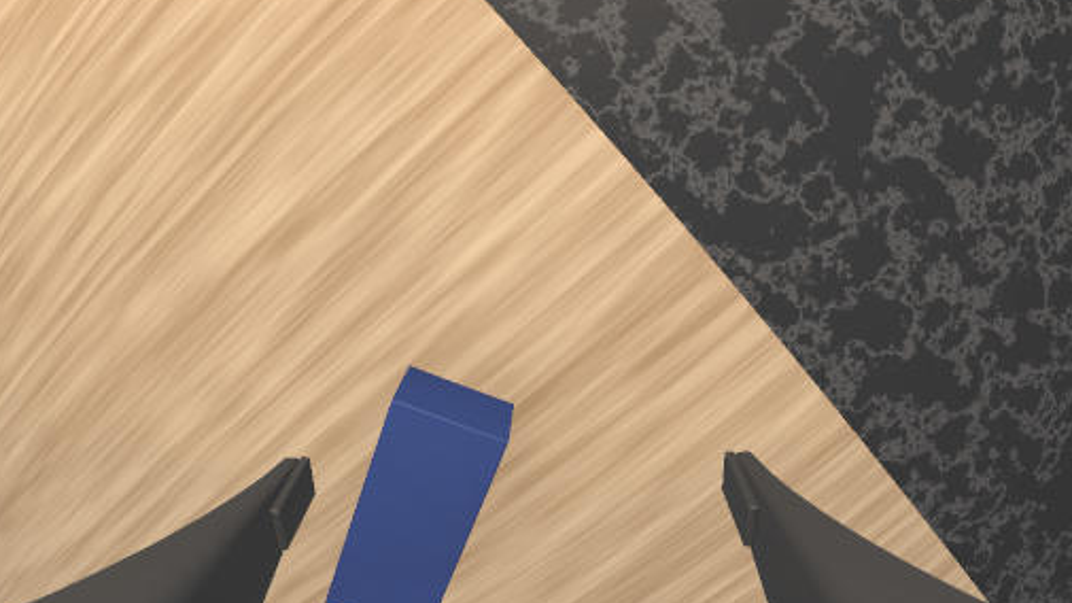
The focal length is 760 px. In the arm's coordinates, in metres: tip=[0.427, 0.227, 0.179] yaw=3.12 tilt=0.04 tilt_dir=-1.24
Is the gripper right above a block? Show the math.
Block: pixel (419, 502)
Going straight down, the gripper lands at: (534, 300)
Gap right in the image ≈ -0.049 m
Gap up in the image ≈ -0.076 m
Image right, in the arm's axes = (cos(yaw), sin(yaw)) = (cos(3.12), sin(3.12)) = (-1.000, 0.022)
Image up, in the arm's axes = (-sin(yaw), cos(yaw)) = (-0.022, -1.000)
Move = gap right × image right + gap up × image up = -0.049 × (-1.000, 0.022) + (-0.076) × (-0.022, -1.000) = (0.051, 0.075) m
New position = tip + move = (0.427, 0.227) + (0.051, 0.075) = (0.478, 0.302) m
Length of the move = √(0.051² + 0.075²) = 0.091 m
Lined up (within 0.02 m)? 0.091 ≥ 0.02, so no
